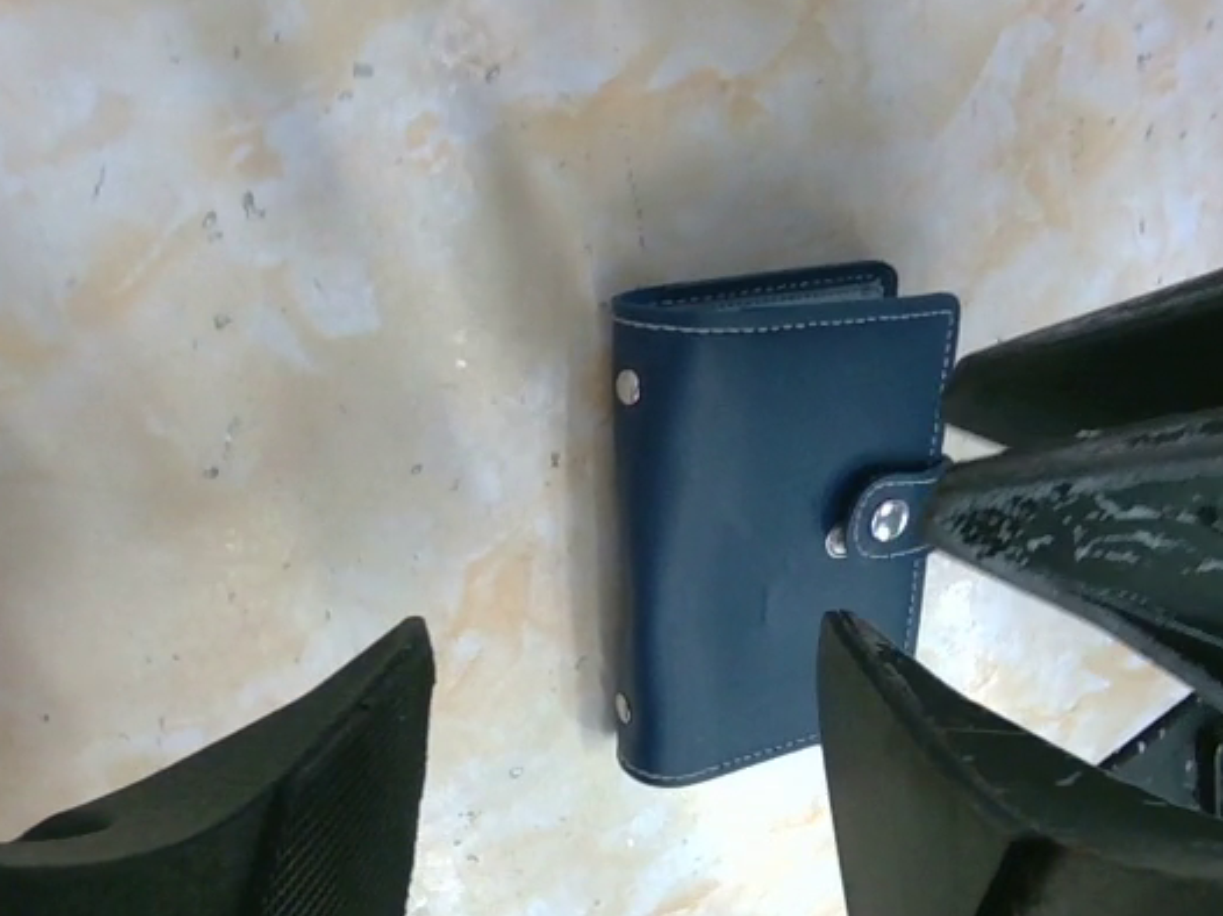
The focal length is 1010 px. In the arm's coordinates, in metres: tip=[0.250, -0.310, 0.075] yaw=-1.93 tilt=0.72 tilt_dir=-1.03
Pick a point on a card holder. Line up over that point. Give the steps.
Card holder: pixel (784, 366)
Spot straight below the gripper: (486, 517)
Error right in the image ≈ 0.054 m
Error up in the image ≈ 0.030 m
Image right, in the arm's axes = (cos(yaw), sin(yaw)) = (cos(-1.93), sin(-1.93)) = (-0.352, -0.936)
Image up, in the arm's axes = (-sin(yaw), cos(yaw)) = (0.936, -0.352)
Move = error right * image right + error up * image up = 0.054 * (-0.352, -0.936) + 0.030 * (0.936, -0.352) = (0.009, -0.061) m
Target = tip + move = (0.250, -0.310) + (0.009, -0.061) = (0.259, -0.371) m
Length of the move = sqrt(0.009^2 + (-0.061)^2) = 0.062 m
Lined up already (within 0.02 m)? 0.062 >= 0.02, so no
